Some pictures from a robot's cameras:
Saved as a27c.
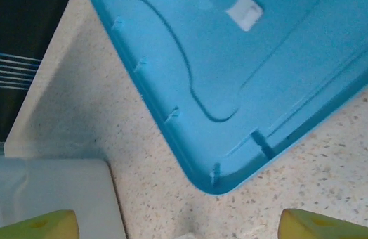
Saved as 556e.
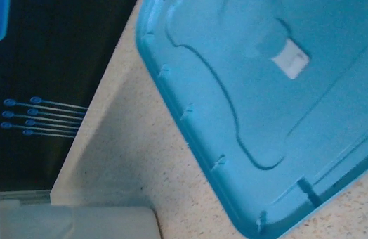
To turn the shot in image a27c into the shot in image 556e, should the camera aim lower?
No.
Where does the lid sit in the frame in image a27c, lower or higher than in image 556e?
Higher.
